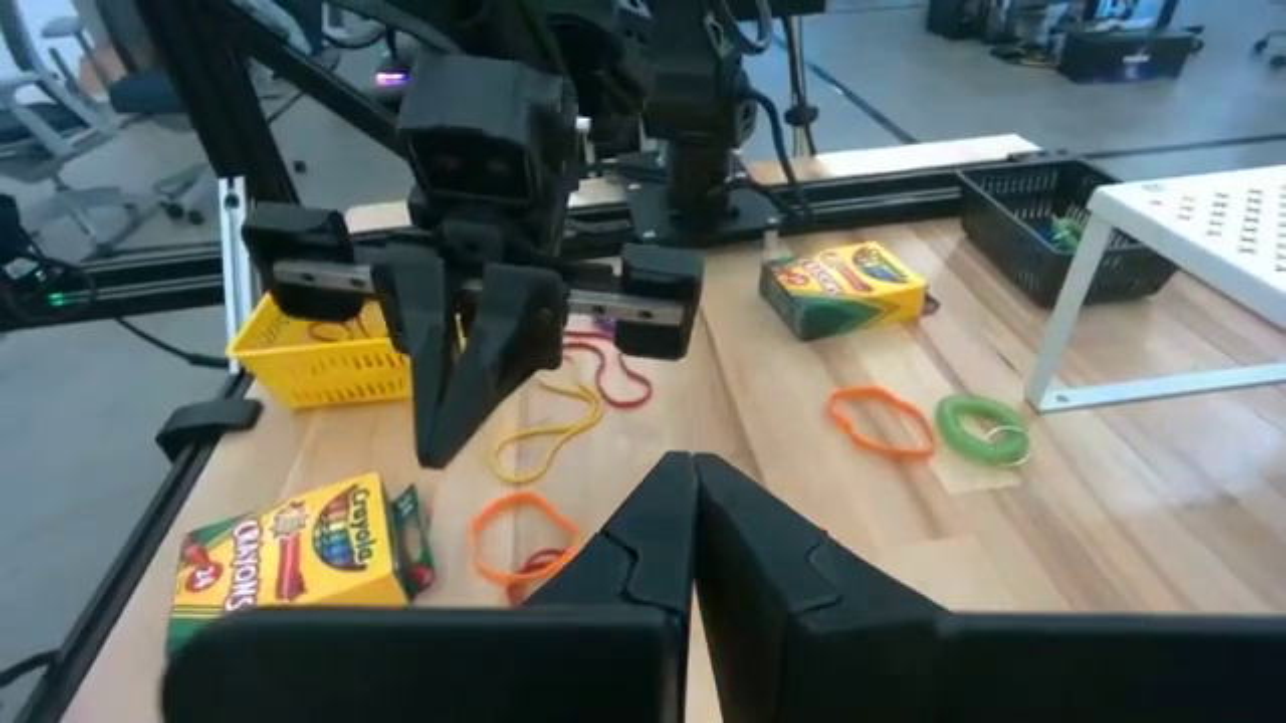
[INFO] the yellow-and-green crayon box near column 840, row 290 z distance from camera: 46.0cm.
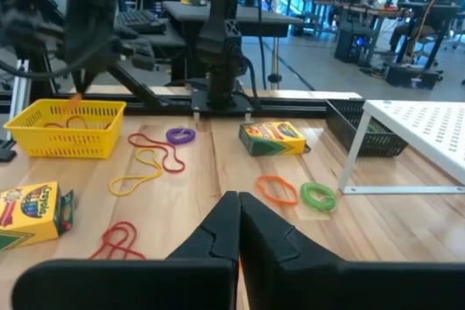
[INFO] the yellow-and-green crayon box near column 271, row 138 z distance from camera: 47.5cm.
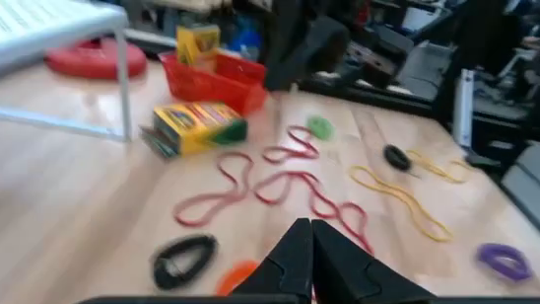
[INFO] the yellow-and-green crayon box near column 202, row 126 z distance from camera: 38.2cm.
